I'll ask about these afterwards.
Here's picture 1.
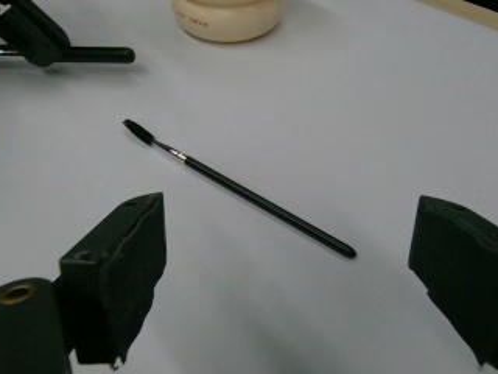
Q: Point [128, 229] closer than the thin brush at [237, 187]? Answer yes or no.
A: yes
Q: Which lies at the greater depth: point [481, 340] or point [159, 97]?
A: My answer is point [159, 97].
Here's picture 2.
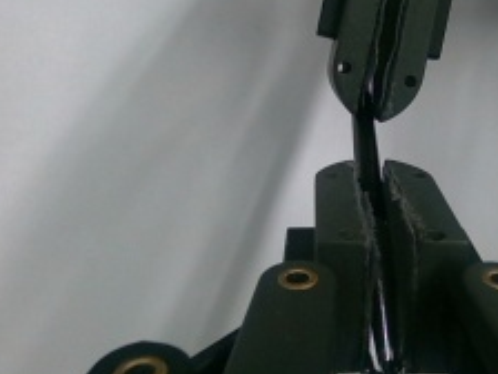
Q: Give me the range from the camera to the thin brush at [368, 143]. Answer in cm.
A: It's 11 centimetres away.
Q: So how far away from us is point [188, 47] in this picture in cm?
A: Approximately 24 centimetres.
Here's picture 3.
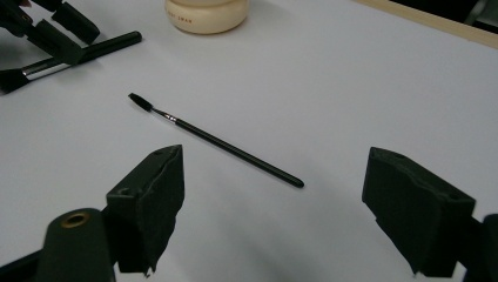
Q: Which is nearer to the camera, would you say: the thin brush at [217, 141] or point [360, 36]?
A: The thin brush at [217, 141] is in front.
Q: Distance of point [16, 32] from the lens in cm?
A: Close to 23 centimetres.
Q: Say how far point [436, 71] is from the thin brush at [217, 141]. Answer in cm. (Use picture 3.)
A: Just about 23 centimetres.
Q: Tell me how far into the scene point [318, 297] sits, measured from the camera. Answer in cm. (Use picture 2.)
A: 7 centimetres.
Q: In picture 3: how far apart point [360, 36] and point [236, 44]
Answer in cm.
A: 15 centimetres or so.
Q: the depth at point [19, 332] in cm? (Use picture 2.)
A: Maybe 17 centimetres.
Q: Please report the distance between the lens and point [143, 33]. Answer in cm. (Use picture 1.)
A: That's 32 centimetres.
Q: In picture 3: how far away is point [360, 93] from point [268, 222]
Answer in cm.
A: About 15 centimetres.
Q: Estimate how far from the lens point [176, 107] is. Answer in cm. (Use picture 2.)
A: 22 centimetres, roughly.
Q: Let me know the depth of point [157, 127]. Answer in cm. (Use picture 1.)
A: Estimated at 24 centimetres.
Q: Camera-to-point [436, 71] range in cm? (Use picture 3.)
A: About 26 centimetres.
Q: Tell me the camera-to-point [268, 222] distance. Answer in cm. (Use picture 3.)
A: It's about 16 centimetres away.
